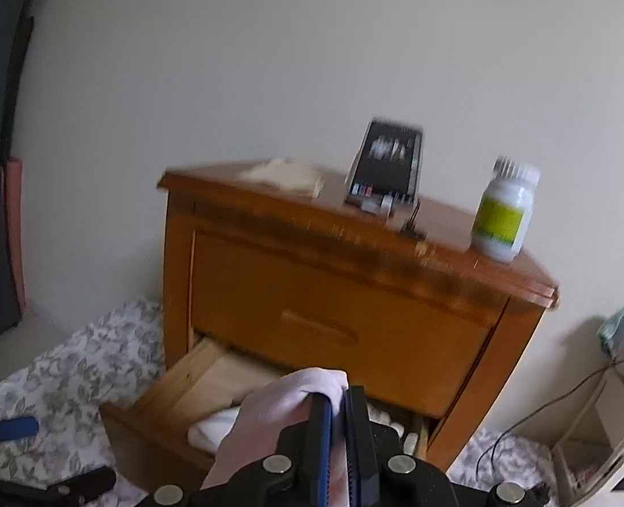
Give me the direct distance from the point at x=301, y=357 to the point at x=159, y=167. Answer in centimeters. approx. 70.7 cm
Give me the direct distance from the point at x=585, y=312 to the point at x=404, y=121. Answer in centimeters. approx. 58.7 cm
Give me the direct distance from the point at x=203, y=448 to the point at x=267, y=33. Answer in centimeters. approx. 81.4 cm
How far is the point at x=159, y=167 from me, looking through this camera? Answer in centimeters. approx. 87.8 cm
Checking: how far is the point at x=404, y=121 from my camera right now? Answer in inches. approx. 25.8 in
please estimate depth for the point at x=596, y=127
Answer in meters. approx. 0.509 m
